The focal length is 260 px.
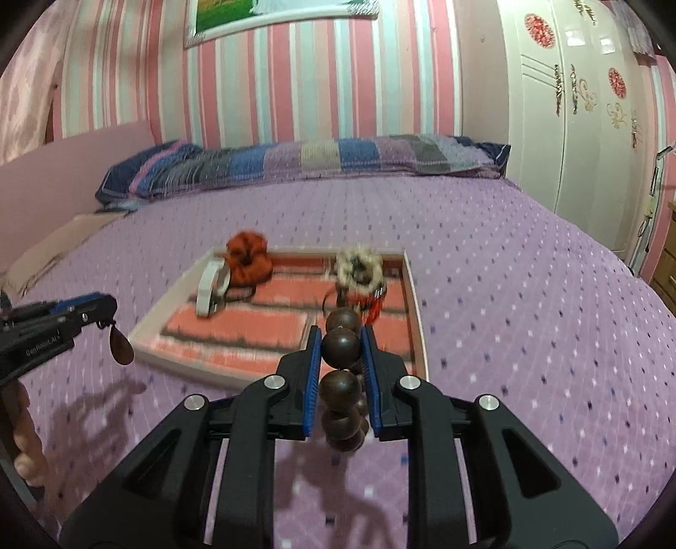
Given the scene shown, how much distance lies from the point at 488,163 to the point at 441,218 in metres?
0.733

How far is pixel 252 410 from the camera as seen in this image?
0.061 meters

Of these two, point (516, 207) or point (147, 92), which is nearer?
point (516, 207)

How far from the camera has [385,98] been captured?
1375mm

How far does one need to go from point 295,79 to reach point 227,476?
1811 mm

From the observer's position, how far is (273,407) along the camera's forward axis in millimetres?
67

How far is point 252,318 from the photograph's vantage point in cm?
31.7

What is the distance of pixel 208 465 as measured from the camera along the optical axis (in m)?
0.048

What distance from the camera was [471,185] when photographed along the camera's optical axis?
91.4 centimetres

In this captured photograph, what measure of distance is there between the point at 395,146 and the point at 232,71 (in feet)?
4.147

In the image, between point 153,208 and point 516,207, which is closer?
point 516,207

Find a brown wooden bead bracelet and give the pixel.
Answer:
(341, 384)

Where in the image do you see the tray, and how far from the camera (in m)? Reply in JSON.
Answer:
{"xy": [414, 322], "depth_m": 0.271}

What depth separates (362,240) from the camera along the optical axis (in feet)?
1.648

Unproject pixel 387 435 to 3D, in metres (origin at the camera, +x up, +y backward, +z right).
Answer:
(-0.046, -0.061, 0.014)

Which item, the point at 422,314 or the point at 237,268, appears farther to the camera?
the point at 237,268

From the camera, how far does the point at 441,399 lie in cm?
6.4

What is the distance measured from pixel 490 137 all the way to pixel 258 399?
1.510 m

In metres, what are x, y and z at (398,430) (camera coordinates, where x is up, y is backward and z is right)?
(-0.044, -0.060, 0.017)
